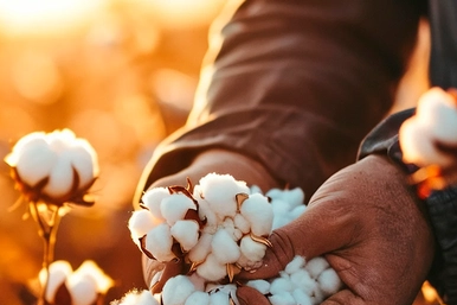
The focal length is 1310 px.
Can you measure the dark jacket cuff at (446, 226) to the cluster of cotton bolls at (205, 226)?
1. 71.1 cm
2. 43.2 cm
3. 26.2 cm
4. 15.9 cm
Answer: 4
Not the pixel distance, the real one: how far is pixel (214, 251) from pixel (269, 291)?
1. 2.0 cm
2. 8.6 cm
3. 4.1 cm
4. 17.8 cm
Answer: 3
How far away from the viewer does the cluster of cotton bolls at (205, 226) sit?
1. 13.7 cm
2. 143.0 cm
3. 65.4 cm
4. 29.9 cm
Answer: 3
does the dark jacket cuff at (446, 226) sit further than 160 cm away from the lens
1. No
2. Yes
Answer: 1
